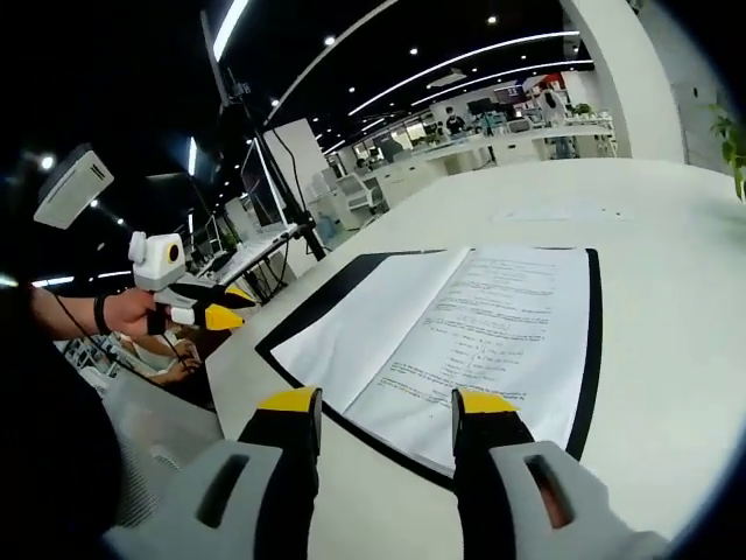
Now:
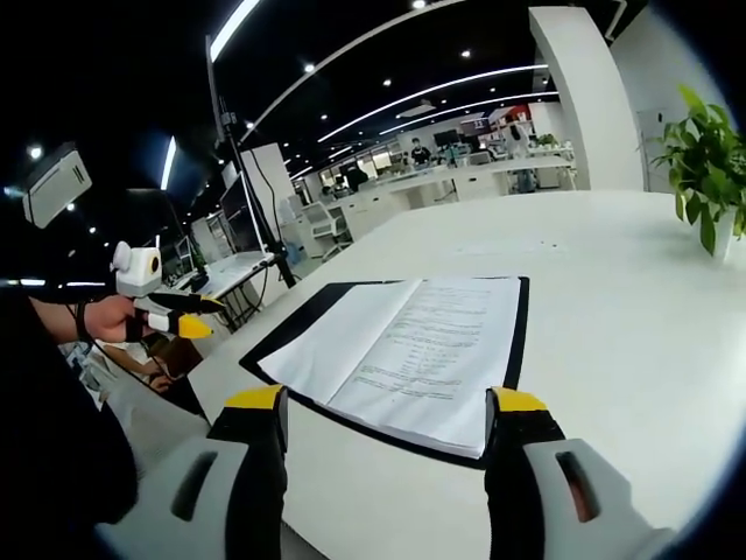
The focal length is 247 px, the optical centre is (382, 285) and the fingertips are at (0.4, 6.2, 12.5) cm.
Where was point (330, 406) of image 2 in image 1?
[349, 416]
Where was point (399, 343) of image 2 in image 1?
[442, 332]
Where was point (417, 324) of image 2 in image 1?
[467, 307]
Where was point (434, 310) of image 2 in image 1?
[487, 288]
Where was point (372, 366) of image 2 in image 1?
[405, 365]
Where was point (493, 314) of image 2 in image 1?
[562, 295]
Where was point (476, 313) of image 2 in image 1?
[541, 293]
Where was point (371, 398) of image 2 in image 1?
[402, 410]
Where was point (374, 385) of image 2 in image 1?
[407, 392]
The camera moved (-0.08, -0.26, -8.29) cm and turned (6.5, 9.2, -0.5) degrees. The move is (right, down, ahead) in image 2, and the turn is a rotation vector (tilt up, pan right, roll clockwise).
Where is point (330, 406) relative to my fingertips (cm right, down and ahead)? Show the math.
Match in image 1: (349, 416)
Lens distortion: noticeable, but triangulation still works here
Without the rotation = (349, 416) rotated by (-6.5, -9.2, 0.5) degrees = (302, 460)
Shift in y = 460 - 406 = 54 px
Pixels from centre = 460 - 285 = 175 px
Depth = (focal length * move down - pixels from centre * move ahead) / shift = (247 * (-0.26) - 175 * (-8.29)) / 54 = (-64.22 - (-1450.75)) / 54 = 1386.53 / 54 = 25.7 cm
Right of the camera ~ -6.0 cm
Down from the camera ~ 14.0 cm
From the fingertips = (right, down, depth) - fingertips = (-6.0, 14.0, 25.7) - (0.4, 6.2, 12.5) = (-6.4, 7.8, 13.2) cm
Would the fingertips close on that exact spot? no
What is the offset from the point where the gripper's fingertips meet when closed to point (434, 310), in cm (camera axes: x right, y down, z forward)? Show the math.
Match in image 1: (487, 288)
Lens distortion: small
Without the rotation = (487, 288) rotated by (-6.5, -9.2, 0.5) degrees = (443, 316)
Shift in x = 443 - 434 = 9 px, too small to triangulate
Depth ~ 37.2 cm
Right of the camera ~ 7.9 cm
Down from the camera ~ 3.9 cm
From the fingertips = (right, down, depth) - fingertips = (7.9, 3.9, 37.2) - (0.4, 6.2, 12.5) = (7.5, -2.3, 24.7) cm
Would the fingertips close on that exact spot? no
